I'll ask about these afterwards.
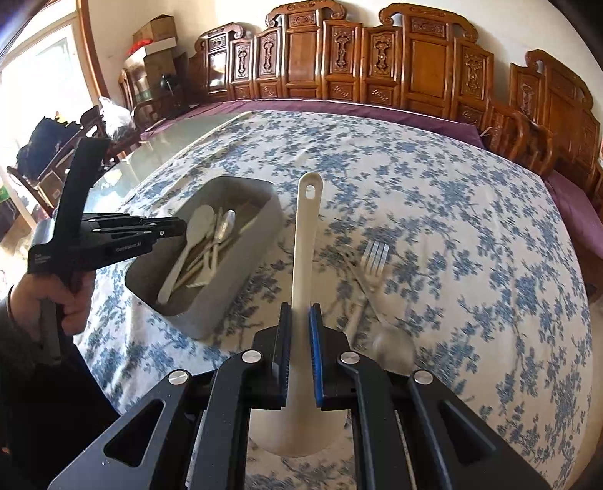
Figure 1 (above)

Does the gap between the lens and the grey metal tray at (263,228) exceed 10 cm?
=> Yep.
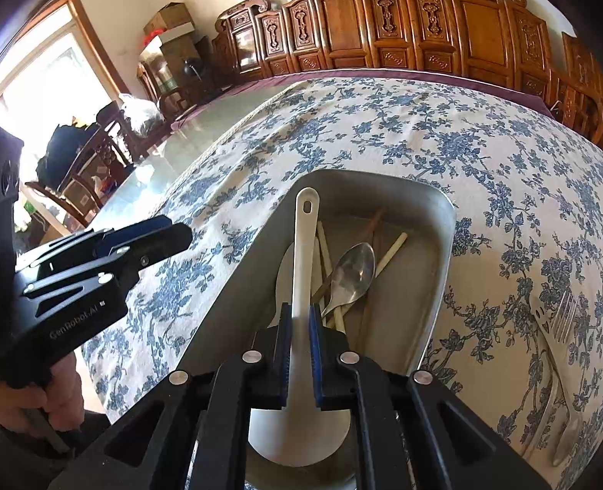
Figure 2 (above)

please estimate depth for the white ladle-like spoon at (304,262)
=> 12.9 cm.
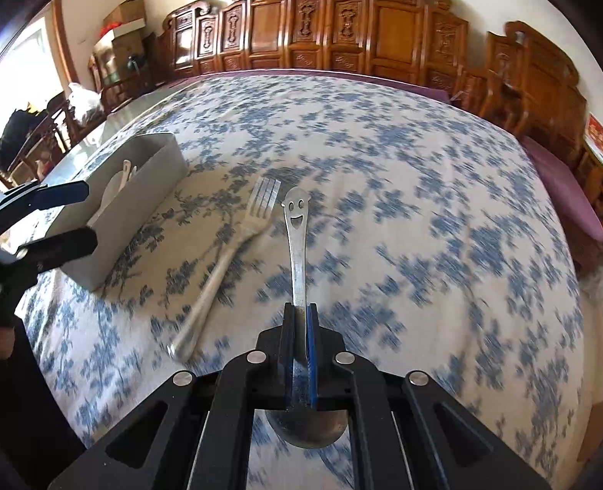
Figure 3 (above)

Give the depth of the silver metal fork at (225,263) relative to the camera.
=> 18.7 cm.
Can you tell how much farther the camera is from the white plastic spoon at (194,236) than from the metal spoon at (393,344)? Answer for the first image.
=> 10.6 cm.
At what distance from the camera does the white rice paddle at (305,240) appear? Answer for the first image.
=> 14.3 cm.
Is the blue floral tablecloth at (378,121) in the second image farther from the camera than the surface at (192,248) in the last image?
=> Yep.
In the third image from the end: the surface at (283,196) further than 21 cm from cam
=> Yep.
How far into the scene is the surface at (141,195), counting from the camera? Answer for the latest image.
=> 20.8 cm.
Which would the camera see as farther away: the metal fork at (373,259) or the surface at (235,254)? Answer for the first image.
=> The metal fork at (373,259).
